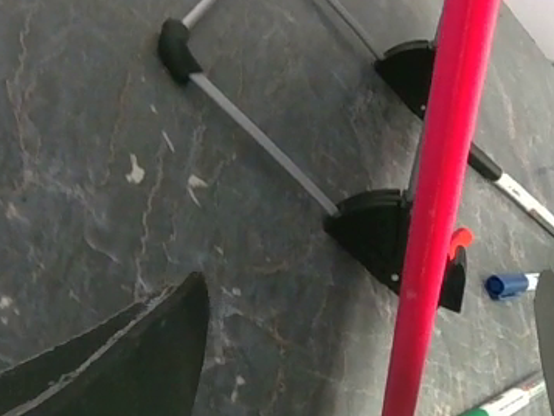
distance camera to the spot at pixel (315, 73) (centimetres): 34.6
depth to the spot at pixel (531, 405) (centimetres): 34.5
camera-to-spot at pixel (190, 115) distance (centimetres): 26.1
